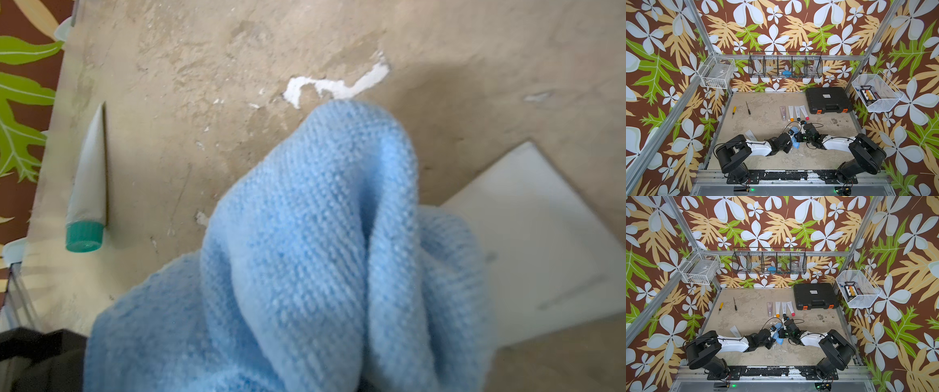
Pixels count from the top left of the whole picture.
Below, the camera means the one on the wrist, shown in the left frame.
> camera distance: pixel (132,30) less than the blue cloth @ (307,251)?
nope
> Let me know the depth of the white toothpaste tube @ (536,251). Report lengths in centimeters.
8.9 centimeters
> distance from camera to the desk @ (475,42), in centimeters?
10.1 centimeters
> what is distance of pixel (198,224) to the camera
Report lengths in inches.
7.7 inches
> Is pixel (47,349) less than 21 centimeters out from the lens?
yep
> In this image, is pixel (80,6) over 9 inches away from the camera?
yep
